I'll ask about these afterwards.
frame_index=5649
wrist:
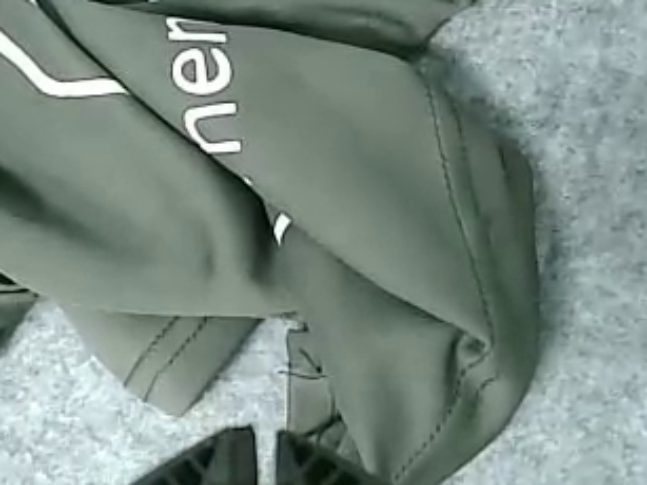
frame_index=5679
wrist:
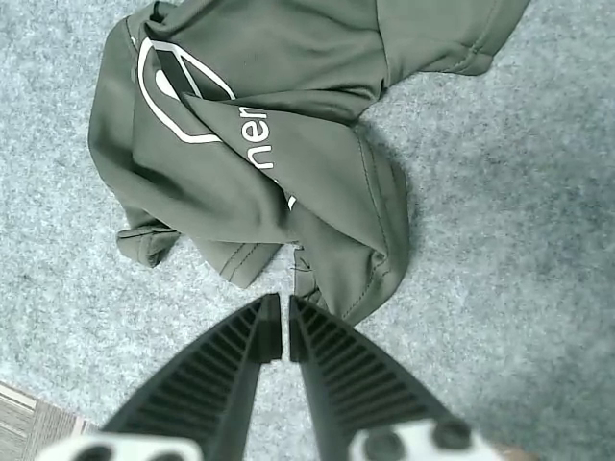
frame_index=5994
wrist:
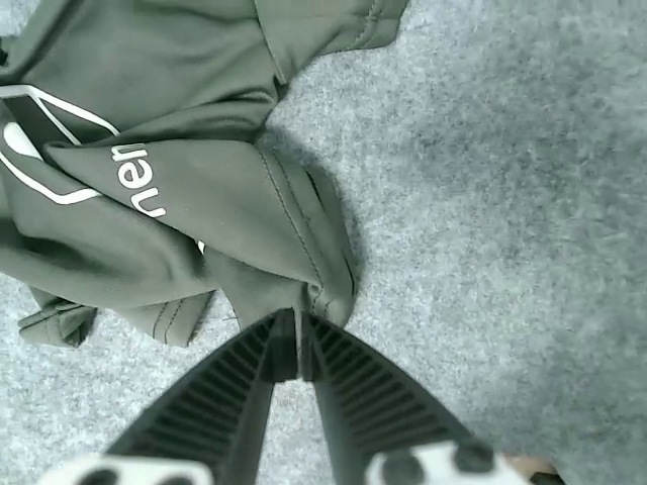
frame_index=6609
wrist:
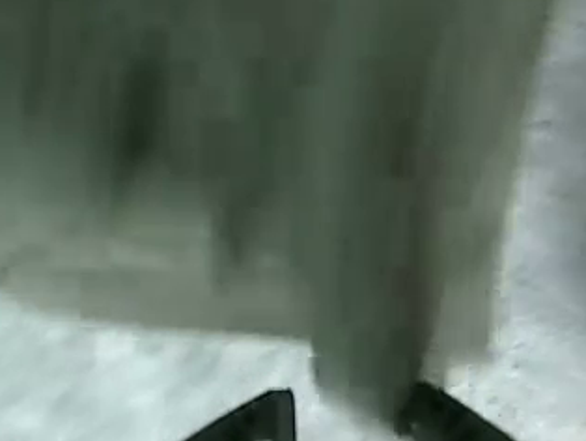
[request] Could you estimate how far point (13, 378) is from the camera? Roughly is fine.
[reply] I'd say 17 centimeters.
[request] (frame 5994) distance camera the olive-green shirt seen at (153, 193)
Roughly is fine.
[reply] I'd say 16 centimeters.
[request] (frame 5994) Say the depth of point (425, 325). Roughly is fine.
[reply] 19 centimeters from the camera.
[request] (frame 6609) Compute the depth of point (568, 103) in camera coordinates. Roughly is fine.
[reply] 15 centimeters or so.
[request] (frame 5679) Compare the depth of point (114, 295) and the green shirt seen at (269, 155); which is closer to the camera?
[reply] It looks like the green shirt seen at (269, 155) is nearer.
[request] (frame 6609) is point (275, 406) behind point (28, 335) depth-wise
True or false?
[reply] False.
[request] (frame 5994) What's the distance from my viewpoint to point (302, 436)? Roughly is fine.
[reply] 20 centimeters from the camera.
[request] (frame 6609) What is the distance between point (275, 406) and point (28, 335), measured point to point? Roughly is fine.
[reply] About 6 centimeters, straight-line.
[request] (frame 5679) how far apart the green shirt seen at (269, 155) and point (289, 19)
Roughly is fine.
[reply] Around 7 centimeters.
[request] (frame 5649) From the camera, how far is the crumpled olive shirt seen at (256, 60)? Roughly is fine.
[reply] 19 centimeters or so.
